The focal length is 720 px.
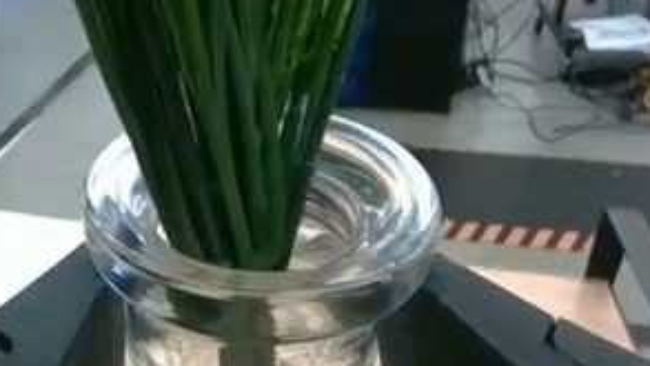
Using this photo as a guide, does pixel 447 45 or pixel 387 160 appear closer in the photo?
pixel 387 160

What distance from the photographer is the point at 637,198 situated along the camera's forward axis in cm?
234.0

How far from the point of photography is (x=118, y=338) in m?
0.090

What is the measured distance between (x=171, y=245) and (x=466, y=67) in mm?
2959

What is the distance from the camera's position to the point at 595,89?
299.4 centimetres

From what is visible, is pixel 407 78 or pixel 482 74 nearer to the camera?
pixel 407 78

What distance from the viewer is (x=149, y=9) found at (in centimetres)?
7.1

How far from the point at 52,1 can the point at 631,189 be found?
285.0 cm

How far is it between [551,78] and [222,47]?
314.0cm

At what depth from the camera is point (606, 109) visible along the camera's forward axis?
2.846 meters

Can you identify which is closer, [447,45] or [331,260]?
[331,260]

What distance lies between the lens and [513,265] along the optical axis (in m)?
2.017

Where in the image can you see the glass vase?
[260,309]

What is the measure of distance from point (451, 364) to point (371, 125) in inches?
100.76

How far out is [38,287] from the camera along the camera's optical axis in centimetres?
8.0

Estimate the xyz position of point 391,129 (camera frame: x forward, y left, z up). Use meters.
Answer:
(2.607, -0.221, 0.191)

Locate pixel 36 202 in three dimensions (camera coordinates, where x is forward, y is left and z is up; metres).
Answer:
(2.088, 0.879, -0.063)

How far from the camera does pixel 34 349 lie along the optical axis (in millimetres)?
65
